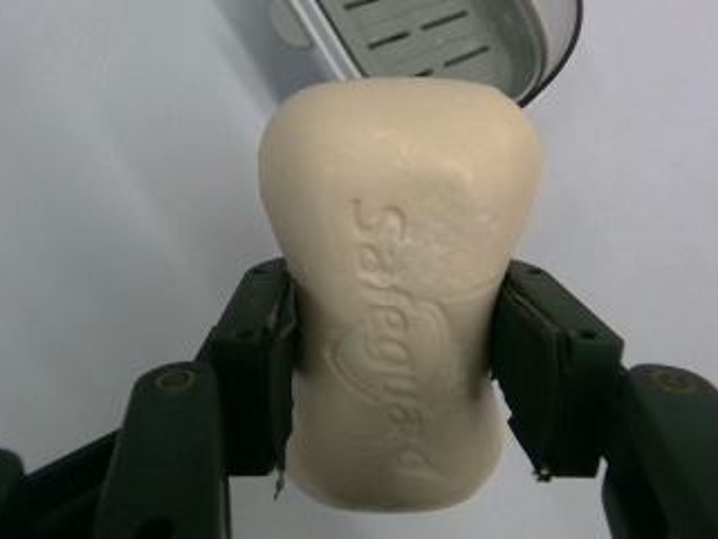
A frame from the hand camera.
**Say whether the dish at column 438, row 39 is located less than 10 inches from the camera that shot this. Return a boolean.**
True

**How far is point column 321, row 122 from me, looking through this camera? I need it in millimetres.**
Close to 77 millimetres.

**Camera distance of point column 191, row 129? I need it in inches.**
It's 7.8 inches away.

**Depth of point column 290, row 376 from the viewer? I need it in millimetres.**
86 millimetres, roughly.

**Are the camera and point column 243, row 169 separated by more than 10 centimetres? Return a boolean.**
True

